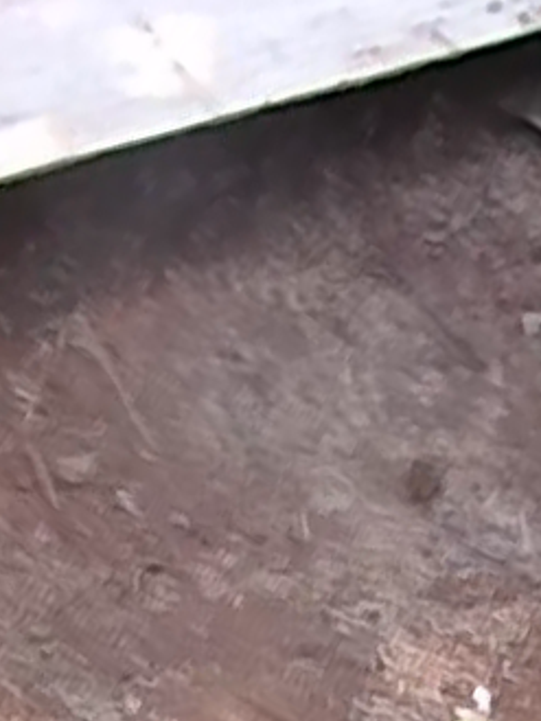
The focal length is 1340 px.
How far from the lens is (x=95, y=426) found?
730mm

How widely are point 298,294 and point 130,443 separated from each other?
14.4cm

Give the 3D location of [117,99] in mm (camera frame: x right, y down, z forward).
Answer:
(-89, -149, 788)

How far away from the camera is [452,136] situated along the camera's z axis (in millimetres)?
887

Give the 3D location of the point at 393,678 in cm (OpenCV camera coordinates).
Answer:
(5.9, 15.3, 64.3)

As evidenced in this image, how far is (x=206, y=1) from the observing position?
0.849 metres

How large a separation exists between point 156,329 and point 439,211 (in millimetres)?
195

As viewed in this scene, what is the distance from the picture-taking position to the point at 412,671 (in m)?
0.644

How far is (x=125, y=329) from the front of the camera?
2.537 ft

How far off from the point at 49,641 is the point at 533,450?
277 millimetres

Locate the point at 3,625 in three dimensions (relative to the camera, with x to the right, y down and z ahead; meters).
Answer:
(-0.133, 0.132, 0.648)

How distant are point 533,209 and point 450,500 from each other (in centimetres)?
22.2

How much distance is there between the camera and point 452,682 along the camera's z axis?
0.642m

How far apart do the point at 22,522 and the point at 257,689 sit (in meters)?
0.153

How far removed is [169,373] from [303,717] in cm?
22.0

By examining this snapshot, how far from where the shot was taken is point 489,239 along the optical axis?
0.830 m

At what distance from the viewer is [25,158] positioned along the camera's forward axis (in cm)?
75.1

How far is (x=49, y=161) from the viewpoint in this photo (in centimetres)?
75.2
